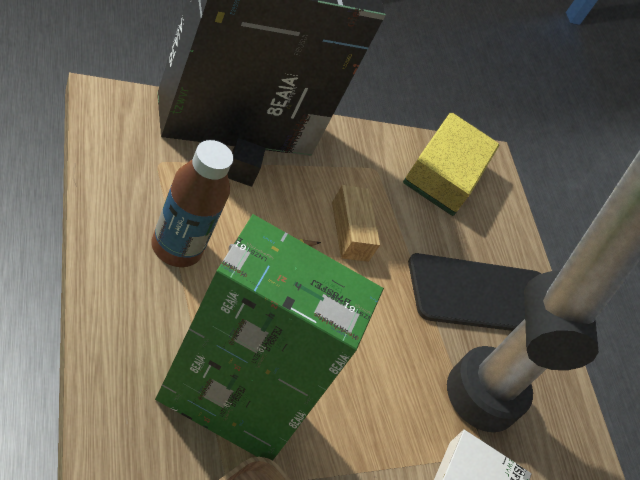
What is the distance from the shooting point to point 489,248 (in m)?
0.968

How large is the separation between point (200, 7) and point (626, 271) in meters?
0.410

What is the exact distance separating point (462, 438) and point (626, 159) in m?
1.904

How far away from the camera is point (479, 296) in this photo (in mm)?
909

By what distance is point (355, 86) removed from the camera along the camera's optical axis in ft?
7.456

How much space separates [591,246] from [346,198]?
0.291 m

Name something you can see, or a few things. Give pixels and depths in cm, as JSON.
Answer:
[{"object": "phone", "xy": [469, 291], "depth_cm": 90.8}, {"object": "block", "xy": [355, 223], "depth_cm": 88.0}]

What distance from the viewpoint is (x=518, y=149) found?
2356mm

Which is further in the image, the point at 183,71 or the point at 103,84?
the point at 103,84

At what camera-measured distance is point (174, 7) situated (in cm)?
220.7

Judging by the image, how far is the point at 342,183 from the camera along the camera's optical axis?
94.7 cm

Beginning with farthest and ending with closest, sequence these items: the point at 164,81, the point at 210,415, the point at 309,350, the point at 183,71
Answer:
the point at 164,81 > the point at 183,71 > the point at 210,415 > the point at 309,350

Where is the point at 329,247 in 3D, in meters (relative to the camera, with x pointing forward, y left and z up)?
(0.888, -0.009, -0.007)

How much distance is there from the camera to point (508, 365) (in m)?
0.776

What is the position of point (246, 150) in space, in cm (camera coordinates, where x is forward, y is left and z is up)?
(88.6, 7.0, 8.6)

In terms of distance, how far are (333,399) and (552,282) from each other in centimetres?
20.7

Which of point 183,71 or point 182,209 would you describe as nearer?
point 182,209

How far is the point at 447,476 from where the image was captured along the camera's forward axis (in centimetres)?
74.8
